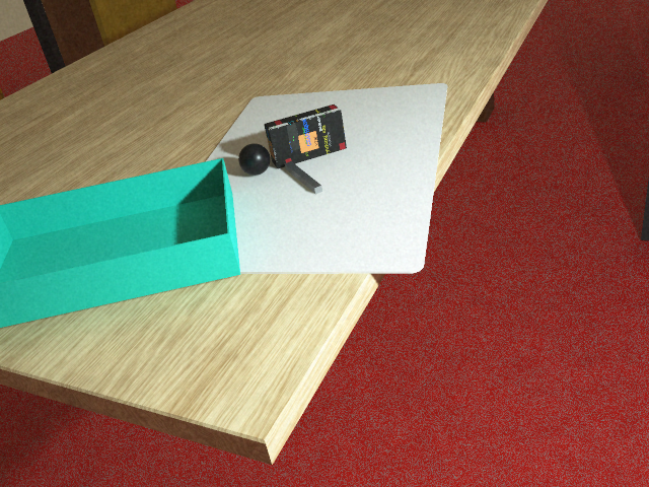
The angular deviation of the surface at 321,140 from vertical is 0 degrees.
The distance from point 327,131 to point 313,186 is 103 millimetres.
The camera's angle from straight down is 57 degrees.
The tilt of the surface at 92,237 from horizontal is 0 degrees.
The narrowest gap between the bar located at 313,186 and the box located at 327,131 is 5 millimetres.
